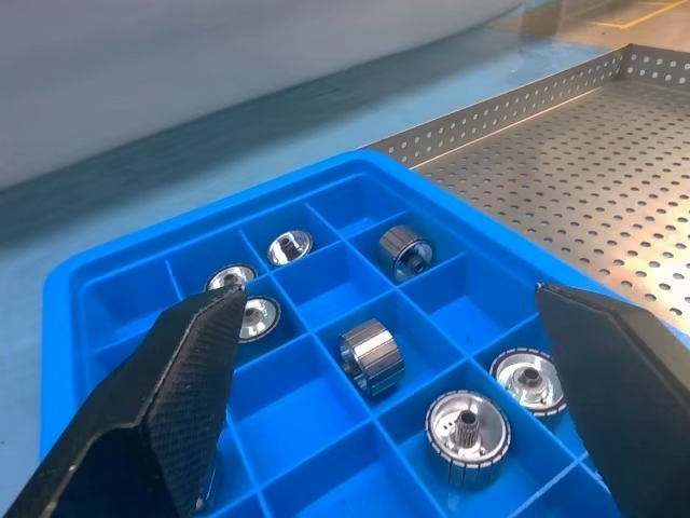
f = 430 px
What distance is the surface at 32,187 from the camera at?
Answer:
470 millimetres
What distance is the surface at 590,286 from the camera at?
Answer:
187 millimetres
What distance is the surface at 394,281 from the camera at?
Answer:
260 millimetres
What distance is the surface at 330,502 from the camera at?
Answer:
176 millimetres
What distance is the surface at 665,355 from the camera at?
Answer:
65 millimetres
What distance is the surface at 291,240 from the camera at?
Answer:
283 millimetres
